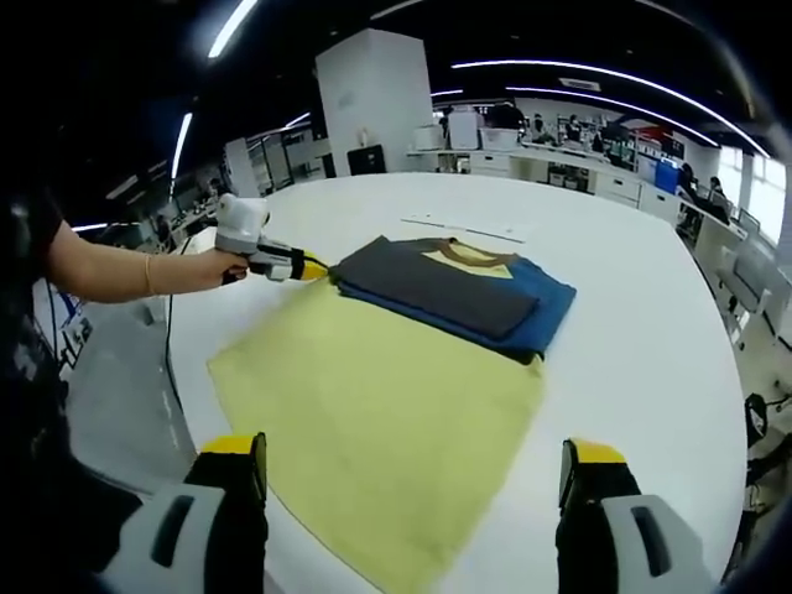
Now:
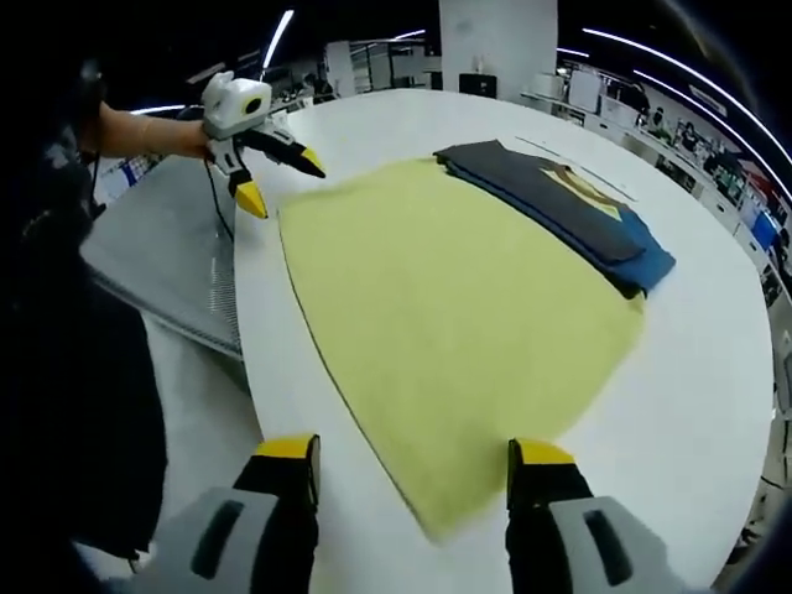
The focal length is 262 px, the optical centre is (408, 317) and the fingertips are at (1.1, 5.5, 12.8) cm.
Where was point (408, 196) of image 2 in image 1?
[312, 332]
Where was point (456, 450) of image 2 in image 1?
[403, 545]
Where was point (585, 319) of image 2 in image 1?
[483, 408]
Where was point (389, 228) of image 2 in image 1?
[301, 374]
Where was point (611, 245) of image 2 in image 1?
[501, 316]
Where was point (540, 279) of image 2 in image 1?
[434, 386]
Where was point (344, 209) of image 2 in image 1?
[261, 359]
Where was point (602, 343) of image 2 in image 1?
[502, 423]
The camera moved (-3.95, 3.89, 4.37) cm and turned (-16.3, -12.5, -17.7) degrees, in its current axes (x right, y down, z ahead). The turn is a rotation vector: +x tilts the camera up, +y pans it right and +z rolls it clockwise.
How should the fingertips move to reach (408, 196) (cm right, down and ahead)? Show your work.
In image 1: (312, 332)
Lens distortion: too large to triangulate
Depth ≈ 26.8 cm
Right of the camera ≈ 0.0 cm
Down from the camera ≈ -13.5 cm
From the fingertips = (right, down, depth) - fingertips = (0.0, -13.5, 26.8) - (1.1, 5.5, 12.8) = (-1.1, -19.0, 14.0) cm
Between the fingers? no
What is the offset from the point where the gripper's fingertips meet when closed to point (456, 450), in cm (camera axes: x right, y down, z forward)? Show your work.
In image 1: (403, 545)
Lens distortion: too large to triangulate
Depth ≈ 12.4 cm
Right of the camera ≈ 2.5 cm
Down from the camera ≈ 7.0 cm
From the fingertips = (right, down, depth) - fingertips = (2.5, 7.0, 12.4) - (1.1, 5.5, 12.8) = (1.4, 1.5, -0.4) cm
Between the fingers? maybe
